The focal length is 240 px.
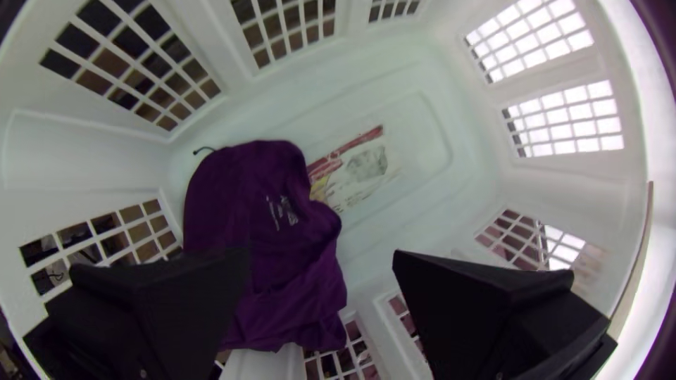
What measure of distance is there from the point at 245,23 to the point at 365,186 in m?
0.222

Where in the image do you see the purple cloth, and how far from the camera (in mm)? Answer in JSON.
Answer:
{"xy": [267, 232], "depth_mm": 248}

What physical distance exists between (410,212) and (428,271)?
228 mm

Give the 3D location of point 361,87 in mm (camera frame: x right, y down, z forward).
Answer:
(51, -135, 282)

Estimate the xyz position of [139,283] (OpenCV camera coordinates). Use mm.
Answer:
(-42, 21, 42)

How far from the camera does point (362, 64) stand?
0.278 meters

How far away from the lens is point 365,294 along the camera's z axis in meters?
0.272

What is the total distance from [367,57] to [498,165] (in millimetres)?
250

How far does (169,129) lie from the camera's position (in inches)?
9.20

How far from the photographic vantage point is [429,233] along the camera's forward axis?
0.969 feet

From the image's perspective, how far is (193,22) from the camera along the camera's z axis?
5.02 inches

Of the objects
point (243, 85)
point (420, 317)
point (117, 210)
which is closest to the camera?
point (420, 317)

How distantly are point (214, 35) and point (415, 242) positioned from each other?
318 millimetres

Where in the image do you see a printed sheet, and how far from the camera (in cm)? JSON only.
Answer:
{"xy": [362, 165], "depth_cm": 29.0}

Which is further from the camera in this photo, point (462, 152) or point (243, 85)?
point (462, 152)

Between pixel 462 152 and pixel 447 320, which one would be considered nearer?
pixel 447 320

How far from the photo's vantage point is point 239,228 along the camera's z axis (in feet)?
0.810

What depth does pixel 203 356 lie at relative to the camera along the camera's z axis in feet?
0.204

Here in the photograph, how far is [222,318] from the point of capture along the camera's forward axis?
7.8cm
